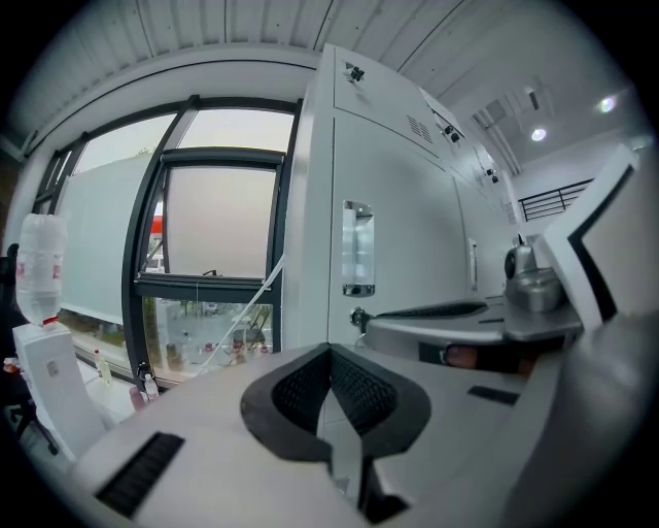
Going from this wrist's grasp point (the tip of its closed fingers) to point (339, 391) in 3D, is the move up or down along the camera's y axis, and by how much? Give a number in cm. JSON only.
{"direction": "down", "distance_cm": 3.2}

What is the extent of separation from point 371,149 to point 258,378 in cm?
28.4

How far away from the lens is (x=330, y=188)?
0.169m

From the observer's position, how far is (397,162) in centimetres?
21.3

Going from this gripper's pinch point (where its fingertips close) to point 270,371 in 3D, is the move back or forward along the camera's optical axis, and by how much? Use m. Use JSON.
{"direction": "back", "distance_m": 0.043}

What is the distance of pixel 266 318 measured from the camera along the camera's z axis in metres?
1.086

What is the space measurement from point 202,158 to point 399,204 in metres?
1.190

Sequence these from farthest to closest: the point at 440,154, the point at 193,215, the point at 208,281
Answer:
the point at 193,215, the point at 208,281, the point at 440,154

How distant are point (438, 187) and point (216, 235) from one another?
1.111 metres

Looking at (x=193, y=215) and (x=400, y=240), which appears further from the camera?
(x=193, y=215)

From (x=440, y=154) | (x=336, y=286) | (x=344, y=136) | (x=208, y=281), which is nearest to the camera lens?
(x=336, y=286)

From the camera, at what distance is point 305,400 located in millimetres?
72

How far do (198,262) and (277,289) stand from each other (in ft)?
1.970

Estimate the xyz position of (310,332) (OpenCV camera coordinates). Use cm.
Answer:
(-1.8, 6.7, 14.9)

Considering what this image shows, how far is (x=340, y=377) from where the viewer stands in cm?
9.0

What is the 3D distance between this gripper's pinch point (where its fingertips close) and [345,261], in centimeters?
8.3

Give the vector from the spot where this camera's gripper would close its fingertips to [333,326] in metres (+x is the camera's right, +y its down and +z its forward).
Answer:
(-0.003, 0.010, 0.047)

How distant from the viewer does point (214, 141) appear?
2.676 feet

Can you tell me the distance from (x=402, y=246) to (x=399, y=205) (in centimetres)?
6.1

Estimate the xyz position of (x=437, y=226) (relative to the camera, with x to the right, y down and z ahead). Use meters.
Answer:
(0.184, -0.068, 0.228)

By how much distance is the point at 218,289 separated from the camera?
2.329ft

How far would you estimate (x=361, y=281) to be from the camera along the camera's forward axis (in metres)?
0.172

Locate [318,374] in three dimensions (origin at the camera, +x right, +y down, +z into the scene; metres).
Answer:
(-0.006, 0.070, 0.088)

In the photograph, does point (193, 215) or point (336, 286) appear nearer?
point (336, 286)

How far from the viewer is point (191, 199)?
78.4 centimetres

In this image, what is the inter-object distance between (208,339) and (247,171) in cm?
122.0
